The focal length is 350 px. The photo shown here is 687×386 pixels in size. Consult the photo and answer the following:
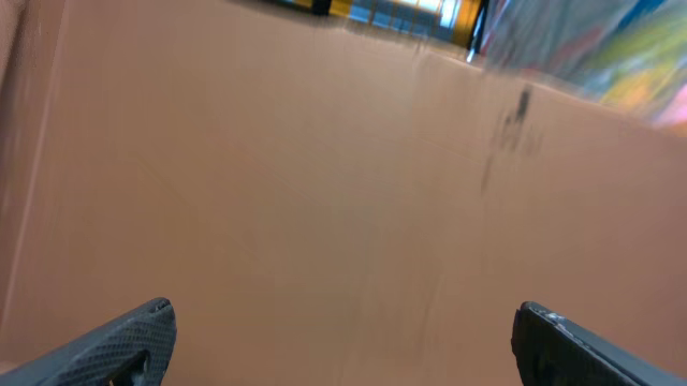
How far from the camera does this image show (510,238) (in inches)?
28.20

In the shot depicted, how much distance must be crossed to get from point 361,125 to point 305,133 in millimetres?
106

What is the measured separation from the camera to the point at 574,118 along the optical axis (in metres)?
0.716

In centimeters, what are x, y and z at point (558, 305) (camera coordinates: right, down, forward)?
(45.7, 23.8, 74.1)

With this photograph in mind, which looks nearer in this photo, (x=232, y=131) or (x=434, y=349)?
(x=232, y=131)

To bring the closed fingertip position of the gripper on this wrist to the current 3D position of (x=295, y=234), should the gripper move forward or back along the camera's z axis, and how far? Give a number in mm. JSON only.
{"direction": "forward", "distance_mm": 564}

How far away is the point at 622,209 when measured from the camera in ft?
2.429

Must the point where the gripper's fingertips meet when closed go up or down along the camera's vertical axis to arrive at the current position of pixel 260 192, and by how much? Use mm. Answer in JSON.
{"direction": "up", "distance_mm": 37}

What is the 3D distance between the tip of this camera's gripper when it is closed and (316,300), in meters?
0.604

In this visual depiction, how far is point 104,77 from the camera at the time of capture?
62.6 cm

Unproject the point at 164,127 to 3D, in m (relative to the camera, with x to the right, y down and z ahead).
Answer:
(-0.332, -0.123, 0.636)

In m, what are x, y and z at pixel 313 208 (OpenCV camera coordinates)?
(-0.059, 0.027, 0.658)

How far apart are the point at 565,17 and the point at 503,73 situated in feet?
2.438

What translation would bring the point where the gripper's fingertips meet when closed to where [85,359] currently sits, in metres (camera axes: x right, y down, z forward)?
(-0.047, -0.003, -0.032)

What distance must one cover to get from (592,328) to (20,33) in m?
1.266

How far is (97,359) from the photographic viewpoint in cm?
6.6

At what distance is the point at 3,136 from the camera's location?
625 mm

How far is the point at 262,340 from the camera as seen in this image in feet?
2.200

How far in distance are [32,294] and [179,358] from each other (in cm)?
29.7

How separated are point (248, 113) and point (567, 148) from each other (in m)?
0.646

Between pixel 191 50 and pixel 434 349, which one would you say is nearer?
pixel 191 50

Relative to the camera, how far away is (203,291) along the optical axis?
2.157 ft

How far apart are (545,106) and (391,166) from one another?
1.142ft

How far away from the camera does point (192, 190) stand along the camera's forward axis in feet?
2.114
